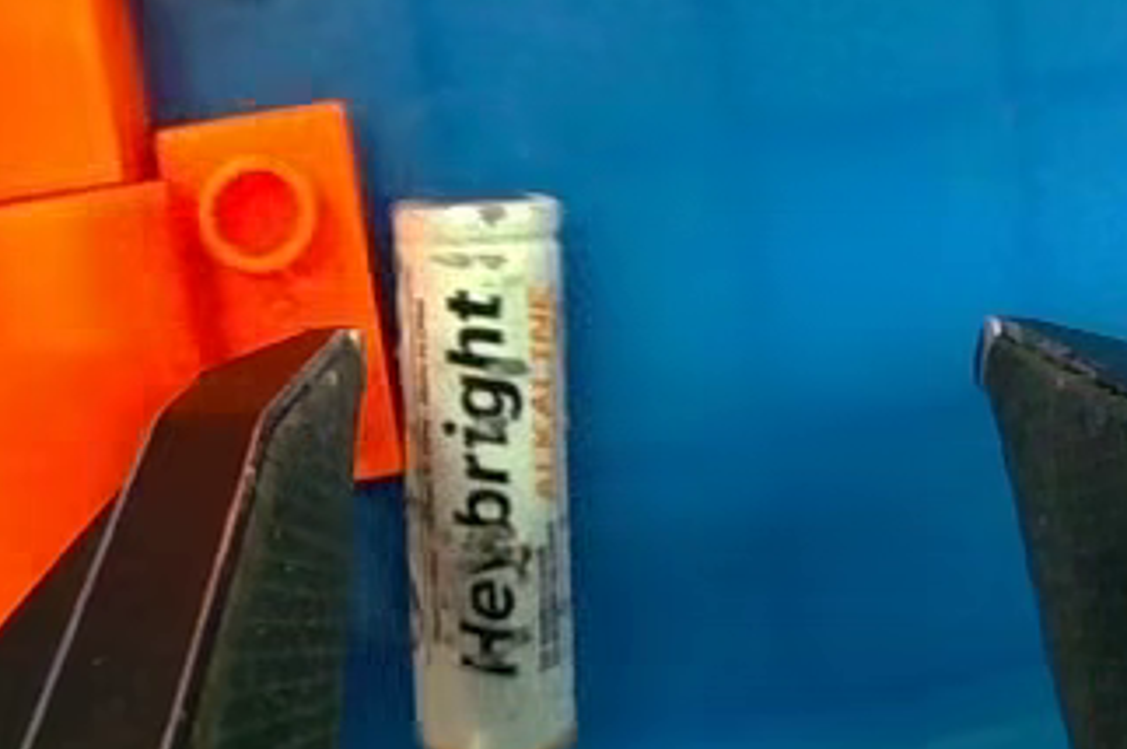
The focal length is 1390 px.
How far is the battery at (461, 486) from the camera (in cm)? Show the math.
Actual size ≈ 1.3 cm
Edges: (406, 489), (563, 483)
Size in pixels = √((563 - 406)² + (489 - 483)²) = 157 px
Depth = focal length × actual size / size in pixels = 1390 × 1.3 / 157 = 11.5 cm
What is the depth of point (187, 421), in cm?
8.2
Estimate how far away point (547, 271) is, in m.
0.114
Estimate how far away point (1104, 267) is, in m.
0.127
